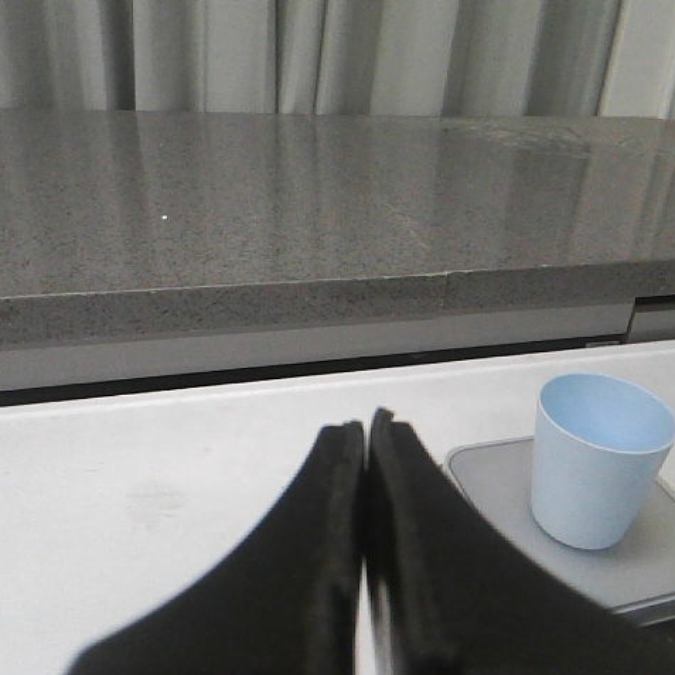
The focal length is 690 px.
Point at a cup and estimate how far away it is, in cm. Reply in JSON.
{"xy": [610, 435], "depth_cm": 41.0}
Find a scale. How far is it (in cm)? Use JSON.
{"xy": [670, 576], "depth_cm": 39.2}
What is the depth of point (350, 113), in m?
1.147
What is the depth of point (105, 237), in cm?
61.0
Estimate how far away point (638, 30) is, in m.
1.218
